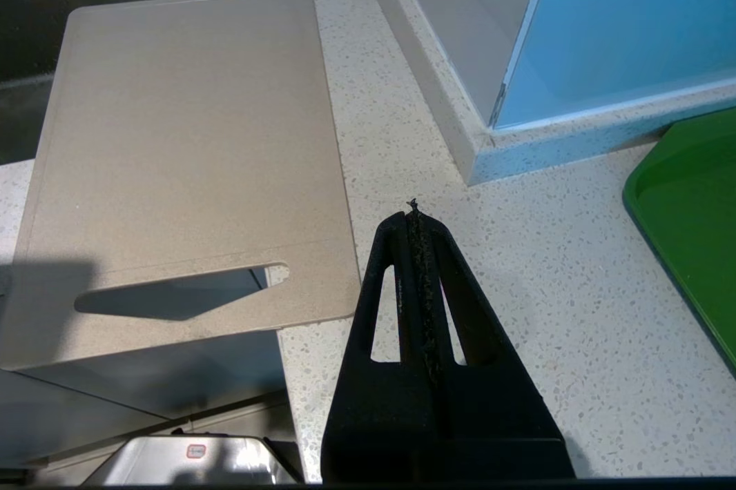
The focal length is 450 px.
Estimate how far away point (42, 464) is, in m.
1.078
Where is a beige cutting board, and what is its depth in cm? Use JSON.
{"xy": [188, 183], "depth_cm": 36.8}
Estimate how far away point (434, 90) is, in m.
0.378
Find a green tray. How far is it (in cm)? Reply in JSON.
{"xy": [715, 195], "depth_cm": 36.0}
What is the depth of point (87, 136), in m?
0.395
